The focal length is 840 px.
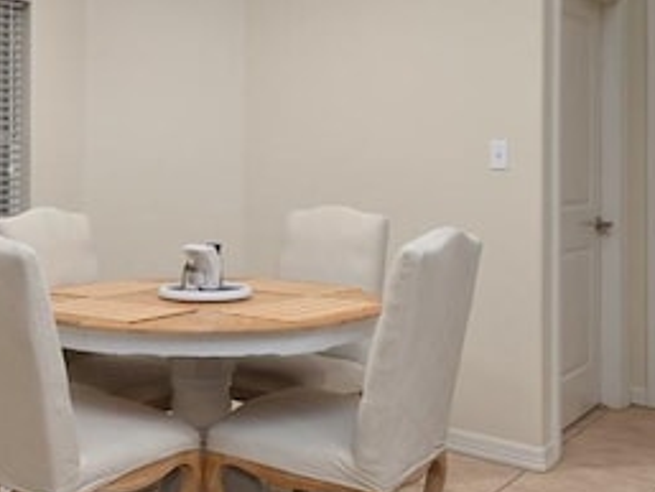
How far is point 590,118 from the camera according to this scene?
4.35 meters

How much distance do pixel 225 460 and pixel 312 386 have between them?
71cm

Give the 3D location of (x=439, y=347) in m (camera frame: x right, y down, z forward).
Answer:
(0.26, 0.25, 2.24)

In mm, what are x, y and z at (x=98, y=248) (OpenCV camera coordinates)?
(-1142, 16, 4087)

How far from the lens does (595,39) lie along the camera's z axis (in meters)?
4.37

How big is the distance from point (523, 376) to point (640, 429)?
93 cm

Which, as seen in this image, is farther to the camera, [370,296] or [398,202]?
[398,202]

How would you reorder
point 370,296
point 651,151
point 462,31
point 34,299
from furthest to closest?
point 651,151 > point 462,31 > point 370,296 > point 34,299

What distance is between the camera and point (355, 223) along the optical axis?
3.28 meters

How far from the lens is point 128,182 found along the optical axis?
4103 millimetres

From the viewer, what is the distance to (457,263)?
222cm

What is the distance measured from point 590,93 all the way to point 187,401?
8.99 feet

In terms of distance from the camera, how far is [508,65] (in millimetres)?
3504

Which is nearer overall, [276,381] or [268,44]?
[276,381]

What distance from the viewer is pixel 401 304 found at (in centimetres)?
205

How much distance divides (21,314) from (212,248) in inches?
36.0

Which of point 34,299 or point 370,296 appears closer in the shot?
point 34,299

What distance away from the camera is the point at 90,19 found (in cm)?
400

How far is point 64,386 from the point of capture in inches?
75.7

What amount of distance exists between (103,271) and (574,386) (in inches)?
89.5

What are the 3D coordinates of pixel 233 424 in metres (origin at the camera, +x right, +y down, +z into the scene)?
(-0.26, 0.48, 2.33)

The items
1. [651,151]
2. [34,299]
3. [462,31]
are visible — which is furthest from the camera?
[651,151]

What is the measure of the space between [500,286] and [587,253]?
3.11ft
